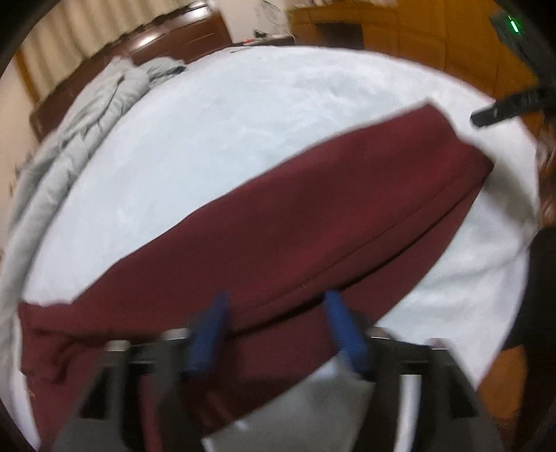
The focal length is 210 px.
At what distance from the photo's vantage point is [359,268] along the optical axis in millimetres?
135

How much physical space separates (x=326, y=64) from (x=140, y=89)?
0.991 m

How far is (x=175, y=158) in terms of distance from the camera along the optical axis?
0.344 m

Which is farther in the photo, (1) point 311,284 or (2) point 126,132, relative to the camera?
(2) point 126,132

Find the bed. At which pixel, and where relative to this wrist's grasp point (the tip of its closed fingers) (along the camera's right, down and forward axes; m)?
(243, 115), offset (-0.067, -0.267, 0.236)

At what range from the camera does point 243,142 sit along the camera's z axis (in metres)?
0.312

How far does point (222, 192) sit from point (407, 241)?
0.699 feet

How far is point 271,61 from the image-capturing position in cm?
55.2

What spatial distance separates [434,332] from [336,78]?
492 millimetres

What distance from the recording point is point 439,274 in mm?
145

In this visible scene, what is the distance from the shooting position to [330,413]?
0.114m

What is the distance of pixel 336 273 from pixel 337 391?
0.295ft

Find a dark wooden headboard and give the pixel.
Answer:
[163,38]

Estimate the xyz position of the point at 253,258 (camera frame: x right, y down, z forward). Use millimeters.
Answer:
(-17, 16, 153)

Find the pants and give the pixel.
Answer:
(295,222)

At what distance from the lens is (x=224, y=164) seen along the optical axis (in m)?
0.292

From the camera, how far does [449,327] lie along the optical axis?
0.398 ft

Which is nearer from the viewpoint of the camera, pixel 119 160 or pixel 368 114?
pixel 368 114

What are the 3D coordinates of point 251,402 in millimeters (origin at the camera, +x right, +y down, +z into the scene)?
(-19, 118, 119)

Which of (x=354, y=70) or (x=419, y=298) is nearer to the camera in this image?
(x=419, y=298)
